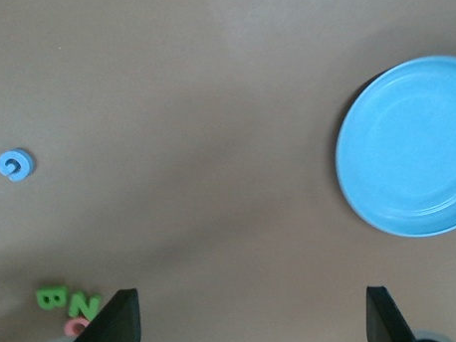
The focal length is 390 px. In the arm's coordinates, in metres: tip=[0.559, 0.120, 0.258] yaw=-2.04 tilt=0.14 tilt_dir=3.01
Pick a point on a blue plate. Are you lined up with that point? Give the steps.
Blue plate: at (426, 145)
Where the gripper would land: (254, 151)
Error right in the picture ~ 0.192 m
Error up in the picture ~ 0.002 m
Picture right, in the arm's axes = (cos(yaw), sin(yaw)) = (cos(-2.04), sin(-2.04)) = (-0.452, -0.892)
Picture up, in the arm's axes = (-sin(yaw), cos(yaw)) = (0.892, -0.452)
Move = error right * picture right + error up * picture up = 0.192 * (-0.452, -0.892) + 0.002 * (0.892, -0.452) = (-0.085, -0.172) m
New position = tip + move = (0.559, 0.120) + (-0.085, -0.172) = (0.474, -0.052) m
Distance to move = sqrt((-0.085)**2 + (-0.172)**2) = 0.192 m
Lined up (within 0.02 m)? 0.192 >= 0.02, so no
